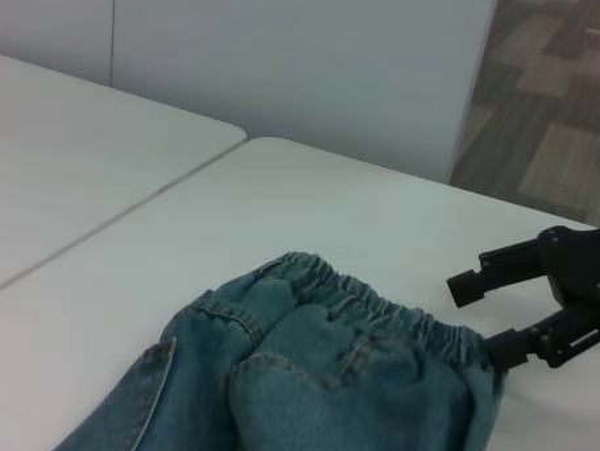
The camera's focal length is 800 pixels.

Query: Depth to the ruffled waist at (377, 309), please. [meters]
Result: 0.477
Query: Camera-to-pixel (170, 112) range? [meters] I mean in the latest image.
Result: 0.845
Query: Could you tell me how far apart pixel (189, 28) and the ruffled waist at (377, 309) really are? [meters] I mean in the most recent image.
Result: 0.477
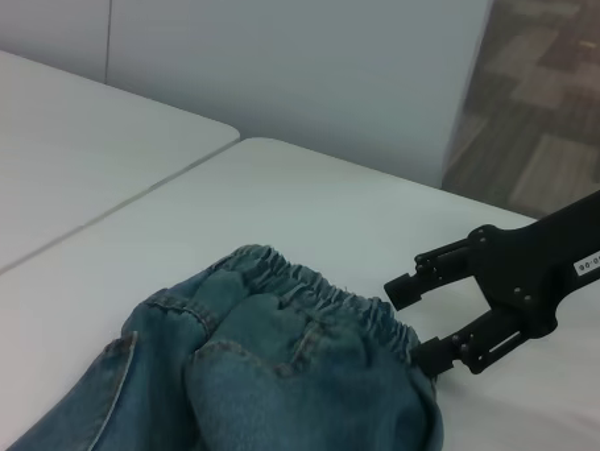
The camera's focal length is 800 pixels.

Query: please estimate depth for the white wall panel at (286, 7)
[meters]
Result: 0.794
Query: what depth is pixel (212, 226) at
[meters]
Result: 0.633
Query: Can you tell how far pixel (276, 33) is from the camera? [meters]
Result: 0.810
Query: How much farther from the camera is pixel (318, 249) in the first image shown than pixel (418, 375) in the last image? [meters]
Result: 0.169
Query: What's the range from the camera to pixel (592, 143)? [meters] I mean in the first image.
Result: 2.935
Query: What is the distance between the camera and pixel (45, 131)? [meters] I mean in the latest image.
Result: 0.747
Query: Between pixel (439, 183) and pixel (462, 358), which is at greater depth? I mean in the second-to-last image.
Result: pixel (439, 183)
